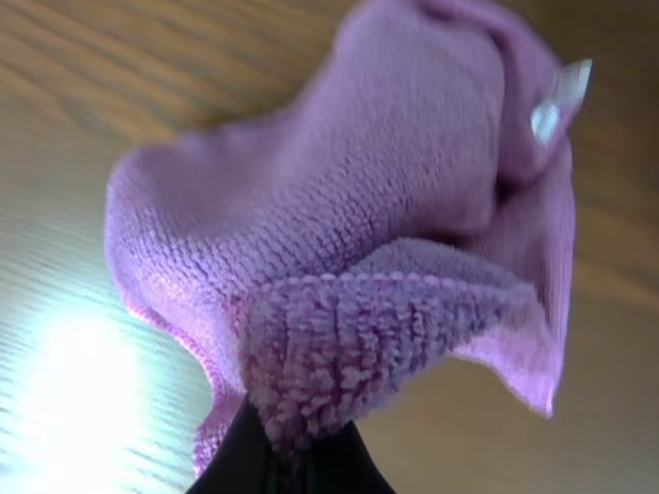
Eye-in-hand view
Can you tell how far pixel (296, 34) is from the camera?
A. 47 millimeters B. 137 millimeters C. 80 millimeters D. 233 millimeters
D
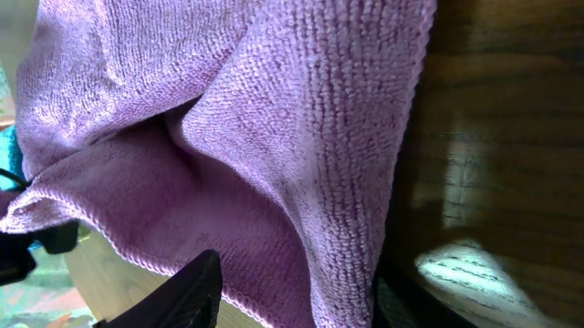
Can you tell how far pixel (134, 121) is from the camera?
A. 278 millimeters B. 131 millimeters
B
